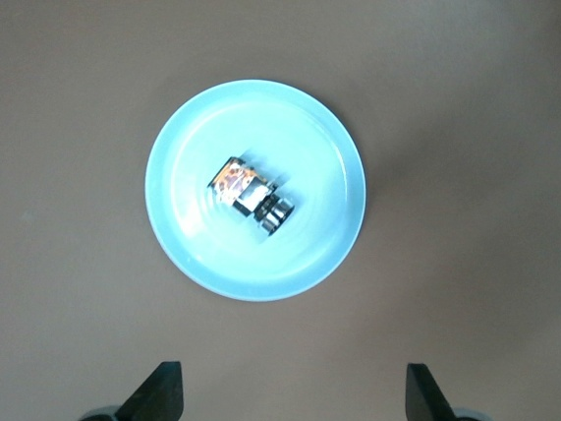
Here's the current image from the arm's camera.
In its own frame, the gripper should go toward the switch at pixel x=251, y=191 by 1.7in to the left and 3.5in up.
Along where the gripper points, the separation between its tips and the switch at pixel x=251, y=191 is 6.1in.
